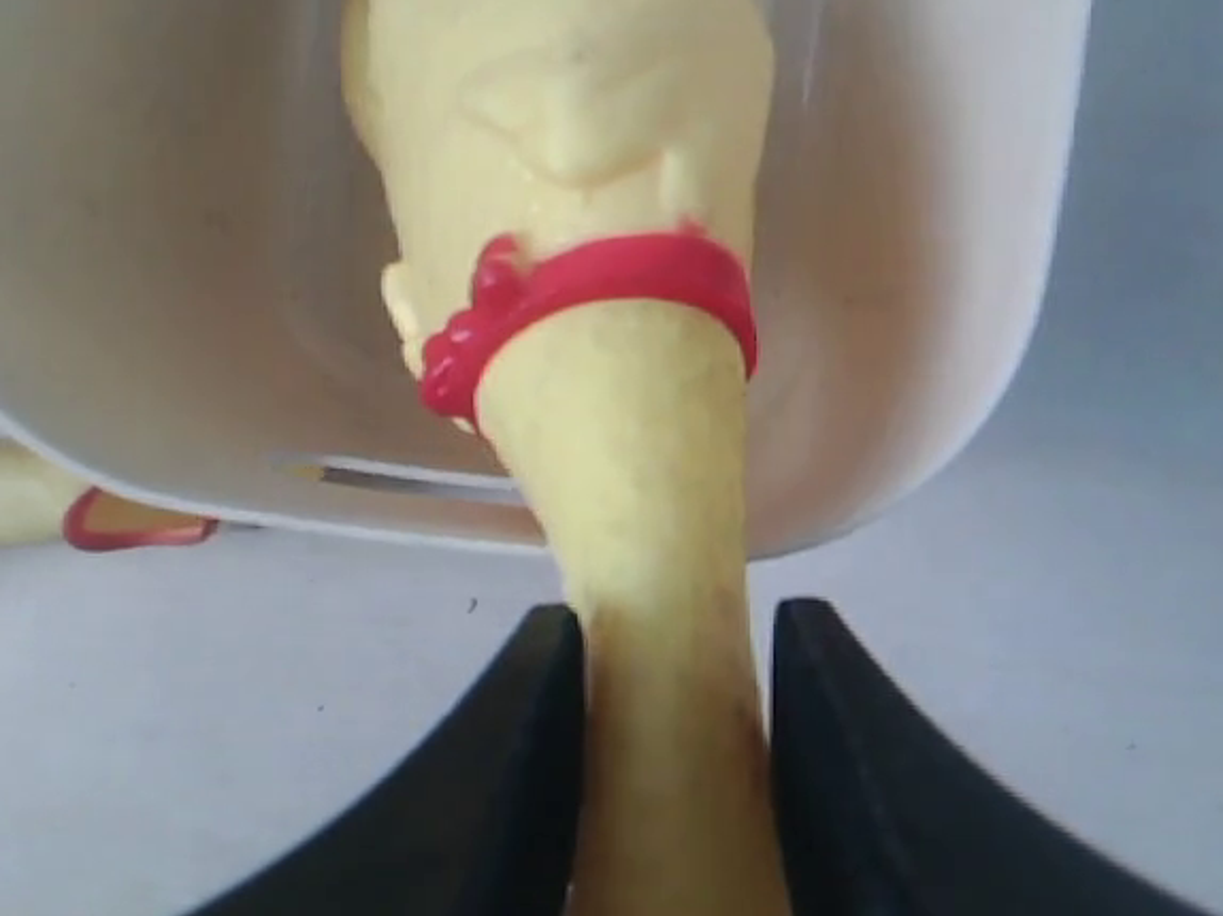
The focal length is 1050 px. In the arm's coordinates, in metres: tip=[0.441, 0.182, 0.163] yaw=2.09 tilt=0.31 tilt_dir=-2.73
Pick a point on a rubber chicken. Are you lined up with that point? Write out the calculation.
Rubber chicken: pixel (561, 90)
Where the gripper would land: (674, 677)
Offset right in the image ≈ -0.015 m
Offset up in the image ≈ 0.069 m
Image right, in the arm's axes = (cos(yaw), sin(yaw)) = (cos(2.09), sin(2.09)) = (-0.496, 0.868)
Image up, in the arm's axes = (-sin(yaw), cos(yaw)) = (-0.868, -0.496)
Move = offset right × image right + offset up × image up = -0.015 × (-0.496, 0.868) + 0.069 × (-0.868, -0.496) = (-0.052, -0.047) m
Goal = tip + move = (0.441, 0.182) + (-0.052, -0.047) = (0.389, 0.135) m
Distance to move = √((-0.052)² + (-0.047)²) = 0.070 m
Lined up (within 0.02 m)? 0.070 ≥ 0.02, so no
